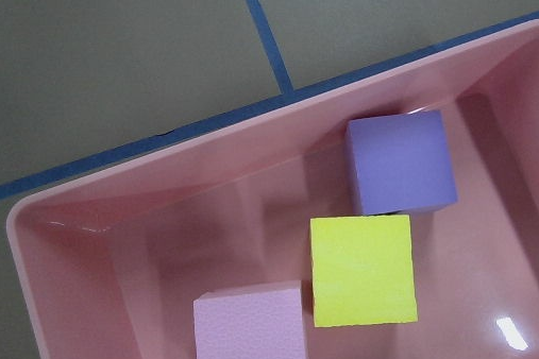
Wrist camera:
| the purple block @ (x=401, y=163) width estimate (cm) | 6.3 |
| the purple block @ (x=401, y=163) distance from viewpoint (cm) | 30.7 |
